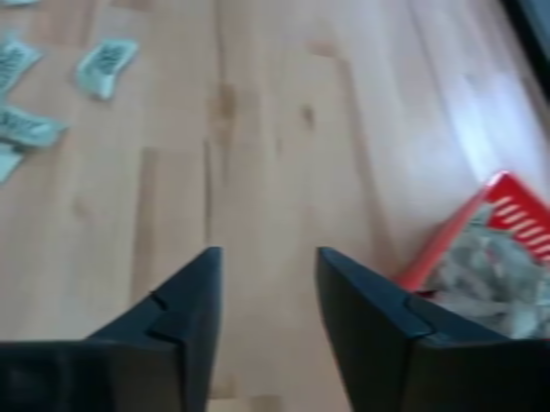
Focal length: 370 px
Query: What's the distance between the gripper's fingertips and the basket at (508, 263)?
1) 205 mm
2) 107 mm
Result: 1
